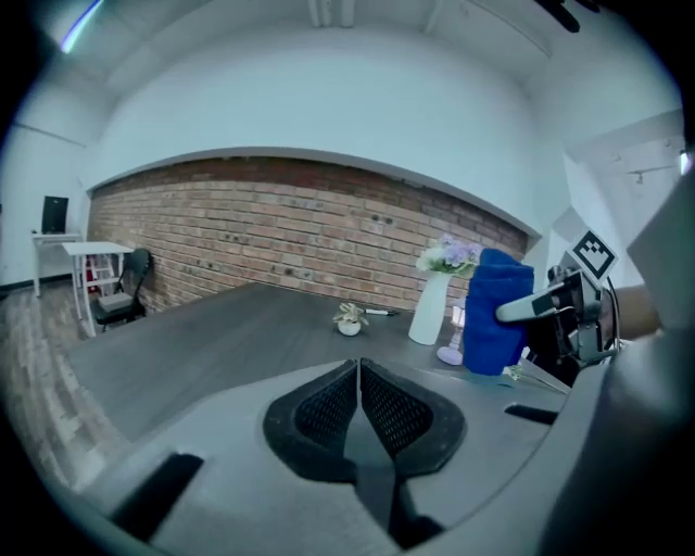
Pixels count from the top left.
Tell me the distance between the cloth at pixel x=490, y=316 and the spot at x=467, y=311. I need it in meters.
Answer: 0.032 m
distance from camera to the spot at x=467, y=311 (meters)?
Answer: 0.203 m
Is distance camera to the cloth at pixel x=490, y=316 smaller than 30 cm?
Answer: yep
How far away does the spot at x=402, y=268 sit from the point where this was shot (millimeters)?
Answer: 826 mm
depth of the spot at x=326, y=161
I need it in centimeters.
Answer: 69.5 cm
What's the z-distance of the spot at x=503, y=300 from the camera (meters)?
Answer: 0.170 m
